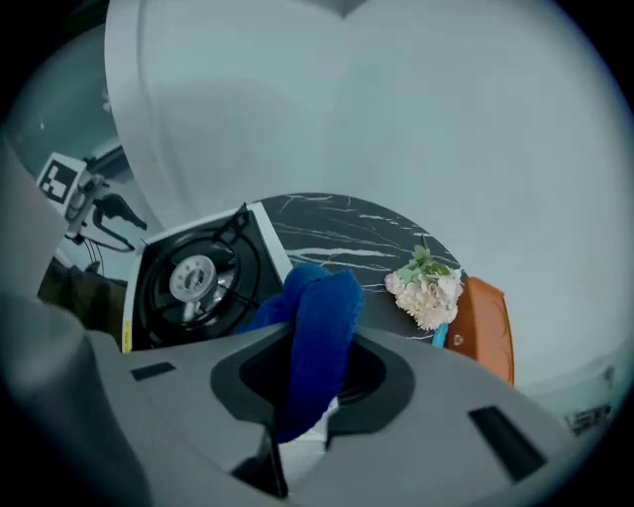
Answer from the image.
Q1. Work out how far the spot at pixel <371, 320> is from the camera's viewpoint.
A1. 23.8 centimeters

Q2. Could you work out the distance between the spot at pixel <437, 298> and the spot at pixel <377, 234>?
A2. 22.3 centimeters

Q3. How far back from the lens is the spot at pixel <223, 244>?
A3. 19.9 centimeters

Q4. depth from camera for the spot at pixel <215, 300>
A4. 14.9 centimeters

